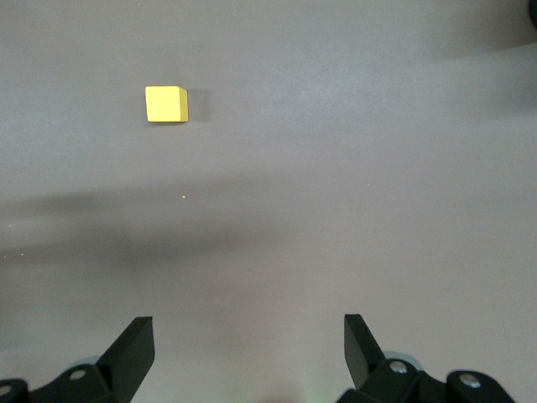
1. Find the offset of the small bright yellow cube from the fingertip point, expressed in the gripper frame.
Left 13.7 centimeters, up 16.8 centimeters, forward 32.8 centimeters
